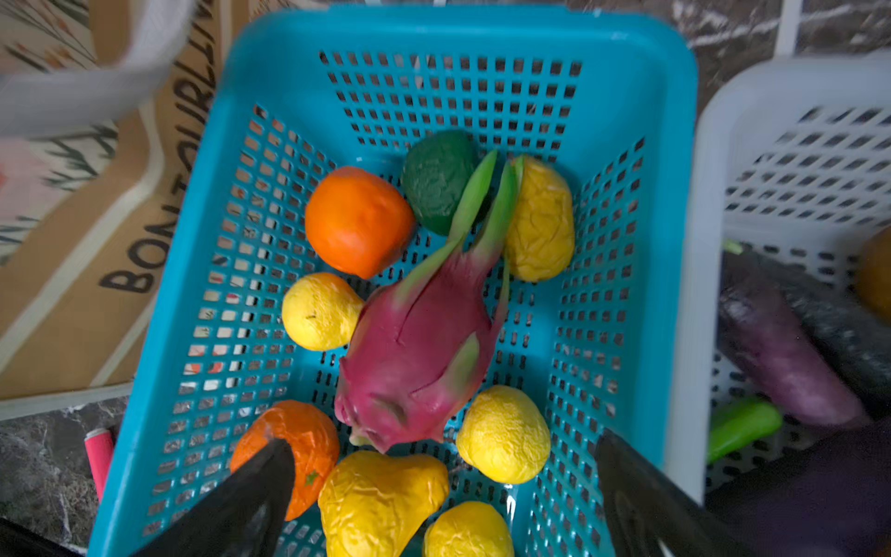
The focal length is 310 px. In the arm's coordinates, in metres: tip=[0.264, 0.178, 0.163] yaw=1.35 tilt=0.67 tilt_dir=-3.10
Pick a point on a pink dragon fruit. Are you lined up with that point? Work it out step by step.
Pink dragon fruit: pixel (419, 347)
Where the gripper would land, going straight down: (470, 399)
Error right in the picture ~ -0.024 m
Error up in the picture ~ 0.026 m
Picture right, in the arm's axes = (cos(yaw), sin(yaw)) = (cos(1.35), sin(1.35)) = (0.219, 0.976)
Picture up, in the arm's axes = (-sin(yaw), cos(yaw)) = (-0.976, 0.219)
Move = error right * picture right + error up * picture up = -0.024 * (0.219, 0.976) + 0.026 * (-0.976, 0.219) = (-0.031, -0.018) m
New position = tip + move = (0.264, 0.178) + (-0.031, -0.018) = (0.233, 0.160) m
Length of the move = sqrt((-0.031)**2 + (-0.018)**2) = 0.036 m
Lined up (within 0.02 m)? 0.036 >= 0.02, so no
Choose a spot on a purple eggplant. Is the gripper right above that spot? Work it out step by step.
Purple eggplant: pixel (781, 356)
Where the gripper would land, going straight down: (470, 399)
Error right in the picture ~ 0.174 m
Error up in the picture ~ 0.021 m
Picture right, in the arm's axes = (cos(yaw), sin(yaw)) = (cos(1.35), sin(1.35)) = (0.219, 0.976)
Picture up, in the arm's axes = (-sin(yaw), cos(yaw)) = (-0.976, 0.219)
Move = error right * picture right + error up * picture up = 0.174 * (0.219, 0.976) + 0.021 * (-0.976, 0.219) = (0.018, 0.174) m
New position = tip + move = (0.264, 0.178) + (0.018, 0.174) = (0.282, 0.352) m
Length of the move = sqrt(0.018**2 + 0.174**2) = 0.175 m
Lined up (within 0.02 m)? 0.175 >= 0.02, so no
